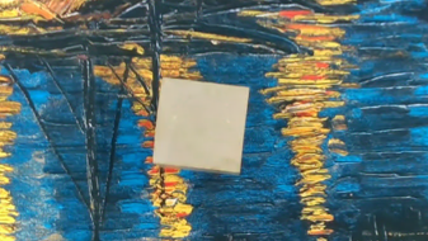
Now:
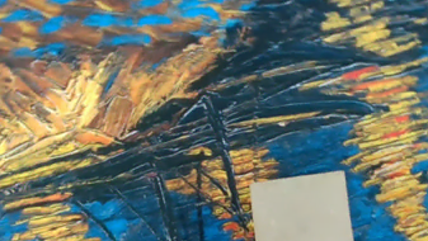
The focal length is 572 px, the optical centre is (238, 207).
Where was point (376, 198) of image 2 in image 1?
[281, 131]
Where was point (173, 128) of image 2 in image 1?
[112, 19]
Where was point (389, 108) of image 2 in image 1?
[313, 52]
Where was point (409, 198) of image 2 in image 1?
[310, 138]
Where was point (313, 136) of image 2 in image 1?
[239, 60]
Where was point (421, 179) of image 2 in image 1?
[324, 123]
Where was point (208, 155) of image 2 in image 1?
[140, 53]
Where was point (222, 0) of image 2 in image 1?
out of view
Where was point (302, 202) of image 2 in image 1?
[206, 106]
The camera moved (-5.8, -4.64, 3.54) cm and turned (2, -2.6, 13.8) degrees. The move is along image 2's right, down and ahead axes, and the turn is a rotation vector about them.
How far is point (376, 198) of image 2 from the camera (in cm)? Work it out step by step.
Same point in image 1: (281, 131)
Lens distortion: small
Without the rotation = (281, 131) rotated by (-2, 2.6, -13.8) degrees = (290, 140)
Disparity in x = 290 - 376 = -86 px
Pixels from centre = 290 - 238 = 52 px
Depth = (focal length * move right - pixels from centre * move ahead) / disparity = (572 * (-5.8) - 52 * 3.54) / (-86) = (-3317.6 - 184.08) / (-86) = -3501.68 / (-86) = 40.7 cm
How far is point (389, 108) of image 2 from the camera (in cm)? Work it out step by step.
Same point in image 1: (313, 52)
Lens distortion: small
Without the rotation = (313, 52) rotated by (-2, 2.6, -13.8) degrees = (302, 56)
Disparity in x = 302 - 389 = -87 px
Pixels from centre = 302 - 238 = 64 px
Depth = (focal length * move right - pixels from centre * move ahead) / disparity = (572 * (-5.8) - 64 * 3.54) / (-87) = (-3317.6 - 226.56) / (-87) = -3544.16 / (-87) = 40.7 cm
